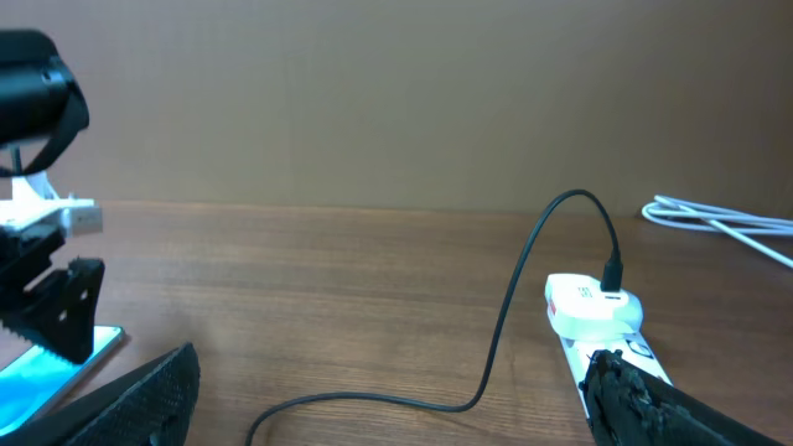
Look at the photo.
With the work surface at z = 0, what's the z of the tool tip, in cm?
18.7

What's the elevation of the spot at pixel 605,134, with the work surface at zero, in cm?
12.4

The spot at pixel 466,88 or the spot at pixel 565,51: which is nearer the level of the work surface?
spot at pixel 466,88

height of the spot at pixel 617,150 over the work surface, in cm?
10.2

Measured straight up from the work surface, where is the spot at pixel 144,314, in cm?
0.0

